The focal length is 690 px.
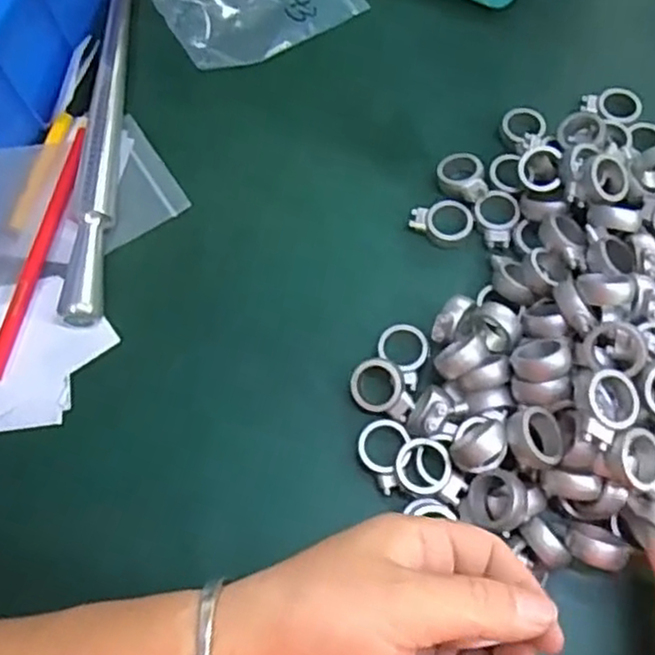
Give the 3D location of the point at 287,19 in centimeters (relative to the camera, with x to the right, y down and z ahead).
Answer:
(-2.6, -19.7, 43.5)

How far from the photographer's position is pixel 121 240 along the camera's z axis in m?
0.398

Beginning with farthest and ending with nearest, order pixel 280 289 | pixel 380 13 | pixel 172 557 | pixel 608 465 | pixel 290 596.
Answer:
1. pixel 380 13
2. pixel 280 289
3. pixel 172 557
4. pixel 608 465
5. pixel 290 596

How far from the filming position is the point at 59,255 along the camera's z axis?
1.283 feet

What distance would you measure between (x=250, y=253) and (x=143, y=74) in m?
0.149

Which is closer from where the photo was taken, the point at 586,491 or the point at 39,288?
the point at 586,491

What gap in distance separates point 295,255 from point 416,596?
202 millimetres

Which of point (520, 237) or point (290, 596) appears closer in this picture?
point (290, 596)

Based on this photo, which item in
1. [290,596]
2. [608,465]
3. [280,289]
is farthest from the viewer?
[280,289]

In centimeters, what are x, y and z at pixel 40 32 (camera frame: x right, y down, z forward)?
(-16.3, -16.8, 39.1)

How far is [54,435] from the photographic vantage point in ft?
1.178

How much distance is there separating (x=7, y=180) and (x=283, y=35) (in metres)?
0.188

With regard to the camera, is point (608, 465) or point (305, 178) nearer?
point (608, 465)

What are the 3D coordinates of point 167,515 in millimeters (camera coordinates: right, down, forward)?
(-77, 91, 341)

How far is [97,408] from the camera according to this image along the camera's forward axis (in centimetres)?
36.2

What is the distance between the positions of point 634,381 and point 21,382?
297 millimetres

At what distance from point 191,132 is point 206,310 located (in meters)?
0.117

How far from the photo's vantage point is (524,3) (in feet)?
1.456

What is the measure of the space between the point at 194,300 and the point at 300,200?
81mm

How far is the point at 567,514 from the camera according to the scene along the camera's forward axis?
1.049ft

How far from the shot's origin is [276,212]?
1.271 feet

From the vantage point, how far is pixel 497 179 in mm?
385

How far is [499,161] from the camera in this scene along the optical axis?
38.8 centimetres
